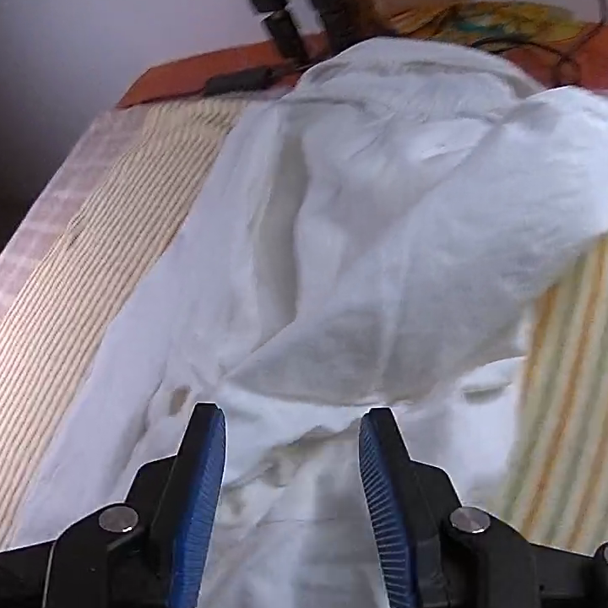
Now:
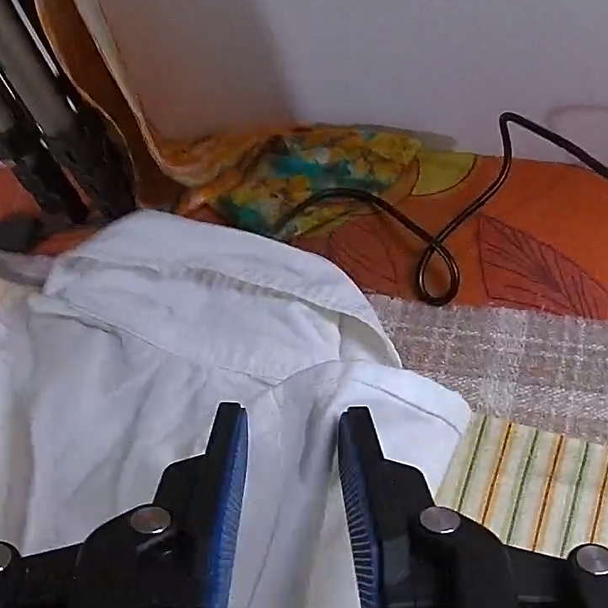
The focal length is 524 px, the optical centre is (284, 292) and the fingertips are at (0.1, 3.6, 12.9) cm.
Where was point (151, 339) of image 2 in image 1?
[386, 103]
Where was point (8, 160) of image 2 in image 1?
[262, 12]
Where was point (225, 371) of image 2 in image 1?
[441, 112]
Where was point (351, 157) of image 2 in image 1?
[505, 21]
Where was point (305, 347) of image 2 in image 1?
[496, 94]
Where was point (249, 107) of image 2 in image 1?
out of view
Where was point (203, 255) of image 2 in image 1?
[419, 56]
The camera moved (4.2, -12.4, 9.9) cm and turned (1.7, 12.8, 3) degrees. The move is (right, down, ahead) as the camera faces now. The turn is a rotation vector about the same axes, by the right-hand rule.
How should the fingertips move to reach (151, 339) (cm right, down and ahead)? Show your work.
Match in image 1: (386, 103)
Lens distortion: too large to triangulate
Depth by eye ≈ 19.2 cm
Right of the camera = (x - centre x) × depth / focal length = (151 - 284) × 19.2 / 524 = -4.9 cm
Down from the camera = (y - centre y) × depth / focal length = (339 - 292) × 19.2 / 524 = 1.7 cm
From the fingertips = (right, down, depth) - fingertips = (-4.9, 1.7, 19.2) - (0.1, 3.6, 12.9) = (-5.0, -1.9, 6.3) cm
Would the fingertips close on that exact spot? no
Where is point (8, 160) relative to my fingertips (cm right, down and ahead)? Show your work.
Match in image 1: (262, 12)
Lens distortion: too large to triangulate
Depth by eye ≈ 24.2 cm
Right of the camera ≈ -14.6 cm
Down from the camera ≈ -7.0 cm
From the fingertips = (right, down, depth) - fingertips = (-14.6, -7.0, 24.2) - (0.1, 3.6, 12.9) = (-14.7, -10.6, 11.3) cm
Would the fingertips close on that exact spot? no
